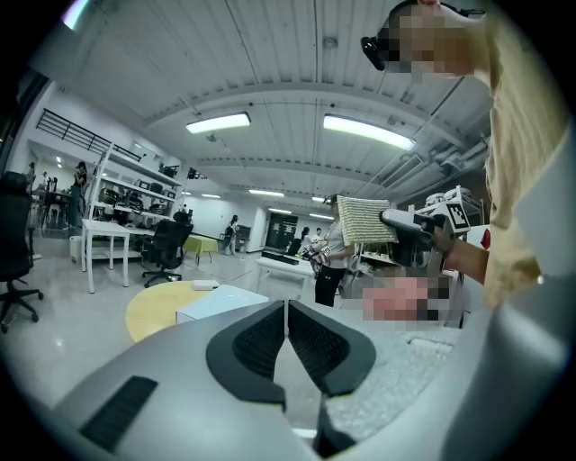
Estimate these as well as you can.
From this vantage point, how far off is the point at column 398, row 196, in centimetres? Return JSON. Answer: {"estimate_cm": 322.7}
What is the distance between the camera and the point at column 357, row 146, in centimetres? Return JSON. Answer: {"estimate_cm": 209.1}
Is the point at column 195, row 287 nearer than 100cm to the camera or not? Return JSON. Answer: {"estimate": true}
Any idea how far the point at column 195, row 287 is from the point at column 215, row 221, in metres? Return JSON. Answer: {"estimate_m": 5.225}
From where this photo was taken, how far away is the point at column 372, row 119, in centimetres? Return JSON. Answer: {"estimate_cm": 143.8}
